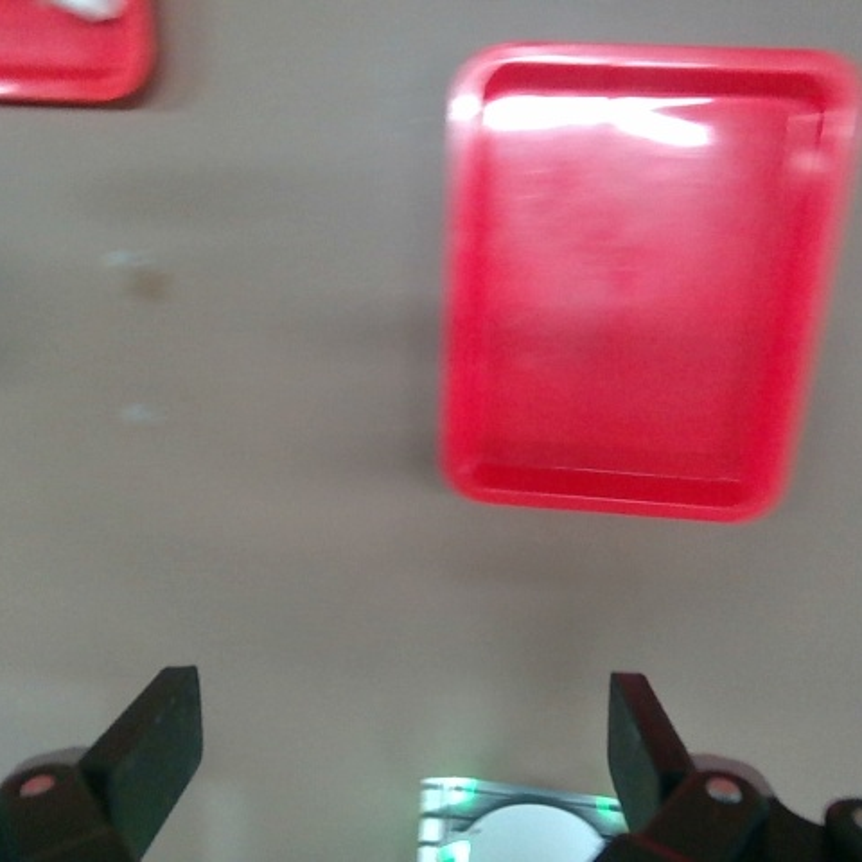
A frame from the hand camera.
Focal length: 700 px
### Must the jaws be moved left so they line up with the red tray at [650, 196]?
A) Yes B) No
B

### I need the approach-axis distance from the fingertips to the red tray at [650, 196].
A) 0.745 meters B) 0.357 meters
B

